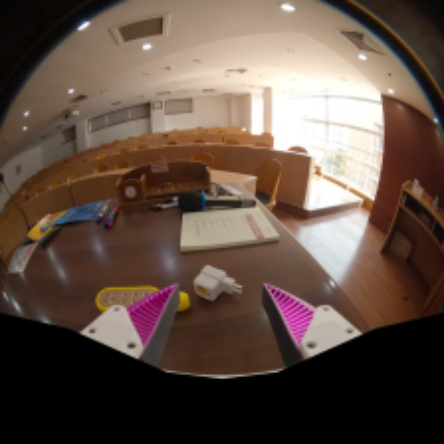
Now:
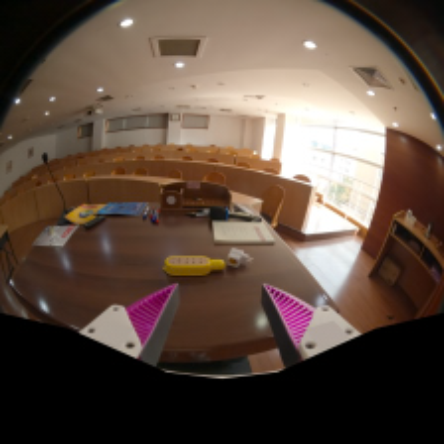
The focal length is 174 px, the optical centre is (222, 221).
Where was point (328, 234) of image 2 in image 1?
[332, 209]
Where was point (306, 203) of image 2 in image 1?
[306, 175]
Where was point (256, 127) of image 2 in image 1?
[243, 105]
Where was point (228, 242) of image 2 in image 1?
[203, 248]
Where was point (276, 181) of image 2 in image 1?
[270, 154]
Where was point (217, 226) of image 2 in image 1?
[187, 223]
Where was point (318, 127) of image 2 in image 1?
[308, 98]
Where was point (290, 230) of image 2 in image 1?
[291, 207]
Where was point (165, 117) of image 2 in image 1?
[147, 107]
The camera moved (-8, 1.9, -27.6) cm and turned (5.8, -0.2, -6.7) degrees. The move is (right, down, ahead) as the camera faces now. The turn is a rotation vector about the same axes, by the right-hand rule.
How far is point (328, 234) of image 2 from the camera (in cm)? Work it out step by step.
Match in image 1: (332, 209)
Lens distortion: too large to triangulate
Depth ≈ 288.0 cm
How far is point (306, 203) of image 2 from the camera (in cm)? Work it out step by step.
Match in image 1: (306, 175)
Lens distortion: too large to triangulate
Depth ≈ 254.2 cm
